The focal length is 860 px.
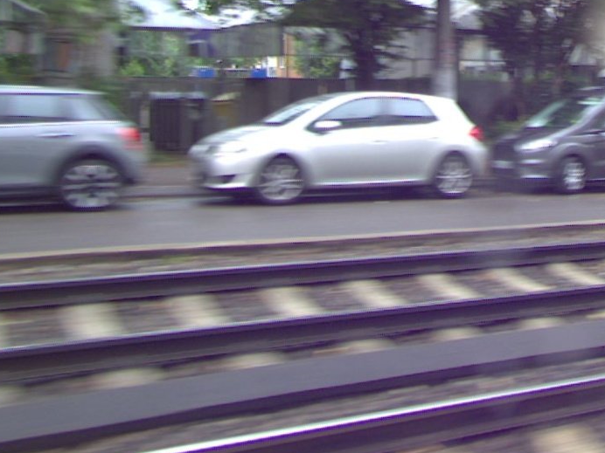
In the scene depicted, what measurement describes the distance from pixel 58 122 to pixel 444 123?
5089mm

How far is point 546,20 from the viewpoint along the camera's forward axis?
18.0 metres

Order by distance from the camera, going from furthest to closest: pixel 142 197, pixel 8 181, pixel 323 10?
pixel 323 10 → pixel 142 197 → pixel 8 181

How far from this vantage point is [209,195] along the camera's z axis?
1175cm

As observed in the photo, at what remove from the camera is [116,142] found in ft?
36.2

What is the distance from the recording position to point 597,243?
7845mm

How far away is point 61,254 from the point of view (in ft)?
23.3

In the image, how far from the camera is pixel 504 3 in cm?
1730

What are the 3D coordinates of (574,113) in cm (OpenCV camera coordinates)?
(437, -171, 1334)

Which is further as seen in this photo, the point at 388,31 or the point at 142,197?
the point at 388,31

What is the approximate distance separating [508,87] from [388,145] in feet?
37.2

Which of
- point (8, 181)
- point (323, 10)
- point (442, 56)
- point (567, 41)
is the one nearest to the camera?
point (8, 181)

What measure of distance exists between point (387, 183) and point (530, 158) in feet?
7.45

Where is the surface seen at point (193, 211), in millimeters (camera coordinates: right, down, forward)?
(-1159, -176, 10076)

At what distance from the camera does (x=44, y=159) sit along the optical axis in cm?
1075

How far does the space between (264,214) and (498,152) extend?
5.25 m

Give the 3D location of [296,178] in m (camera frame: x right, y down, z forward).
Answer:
(-0.05, -0.62, 11.86)

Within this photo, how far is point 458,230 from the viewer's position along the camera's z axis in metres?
8.28

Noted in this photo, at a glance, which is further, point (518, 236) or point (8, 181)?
point (8, 181)

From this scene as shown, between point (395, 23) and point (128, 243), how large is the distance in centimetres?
1284

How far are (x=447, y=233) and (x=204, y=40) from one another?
51.1 feet

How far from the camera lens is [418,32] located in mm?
19027

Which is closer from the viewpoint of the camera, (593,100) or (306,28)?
(593,100)
